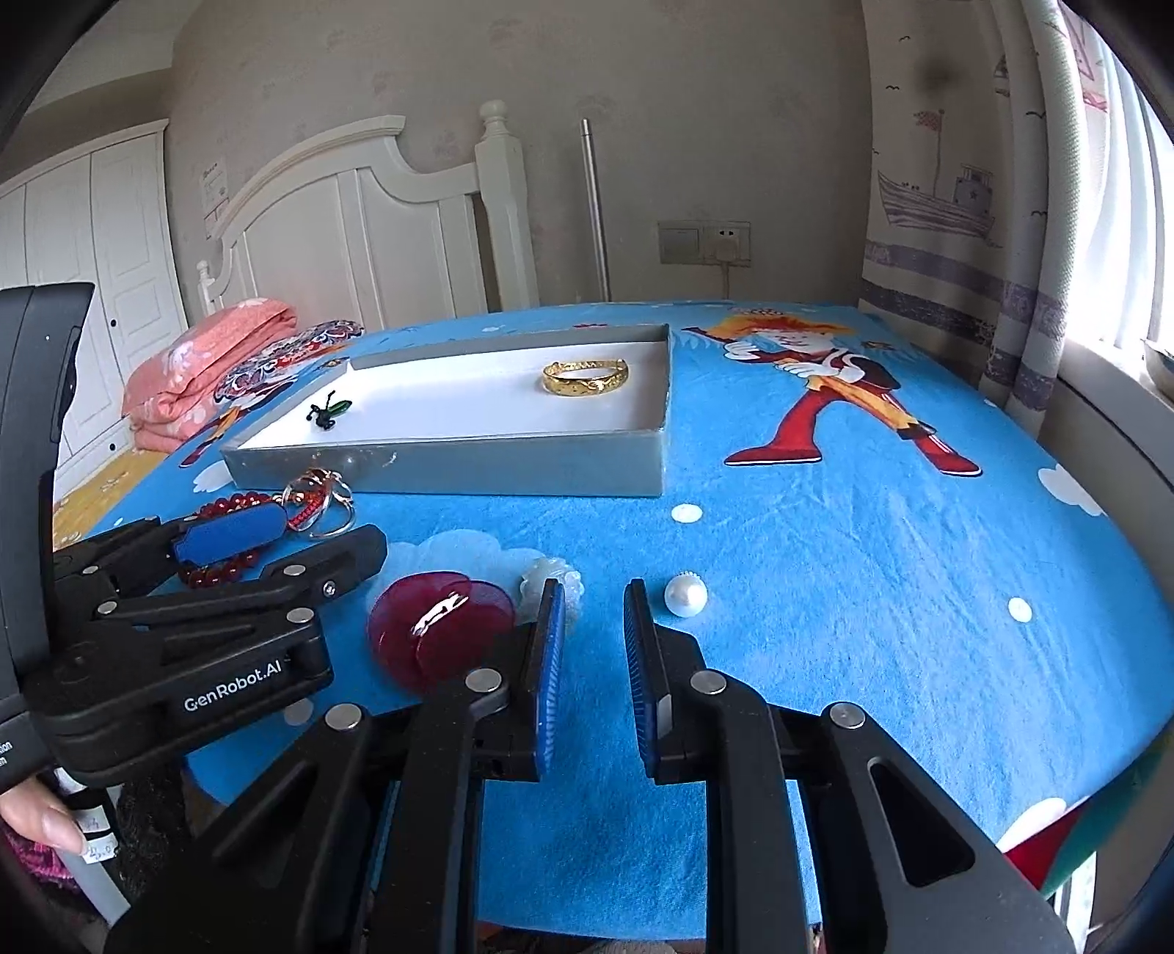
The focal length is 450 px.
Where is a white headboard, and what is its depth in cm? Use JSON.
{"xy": [336, 230], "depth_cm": 92.5}
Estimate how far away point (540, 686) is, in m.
0.077
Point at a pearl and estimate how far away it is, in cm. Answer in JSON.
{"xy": [687, 594], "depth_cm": 13.7}
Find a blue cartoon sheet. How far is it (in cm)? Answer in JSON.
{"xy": [890, 551], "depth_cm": 15.0}
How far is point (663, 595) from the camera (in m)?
0.151
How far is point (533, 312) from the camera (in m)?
0.548
